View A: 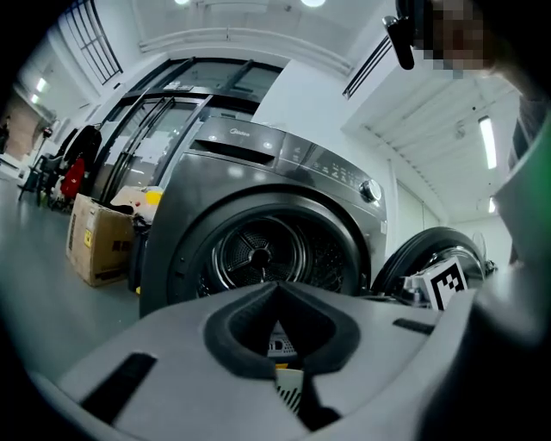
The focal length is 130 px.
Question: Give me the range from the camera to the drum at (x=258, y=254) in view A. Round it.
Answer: About 69 centimeters.

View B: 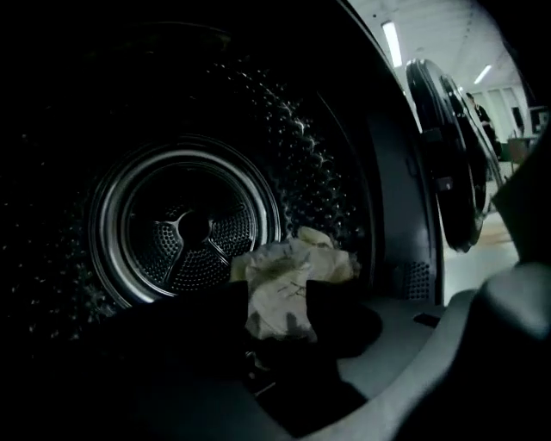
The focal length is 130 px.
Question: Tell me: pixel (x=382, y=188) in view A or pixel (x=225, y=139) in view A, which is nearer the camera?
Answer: Pixel (x=225, y=139) in view A.

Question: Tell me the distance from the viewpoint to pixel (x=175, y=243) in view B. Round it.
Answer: About 31 centimeters.

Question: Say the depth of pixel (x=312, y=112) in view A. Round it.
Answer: About 147 centimeters.

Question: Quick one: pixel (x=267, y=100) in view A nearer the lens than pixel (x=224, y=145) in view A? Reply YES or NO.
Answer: NO.

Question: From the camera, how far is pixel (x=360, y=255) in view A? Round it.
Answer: About 30 centimeters.

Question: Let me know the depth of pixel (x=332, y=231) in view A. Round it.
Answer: About 29 centimeters.

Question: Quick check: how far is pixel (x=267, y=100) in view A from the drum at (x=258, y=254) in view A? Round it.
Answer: About 189 centimeters.

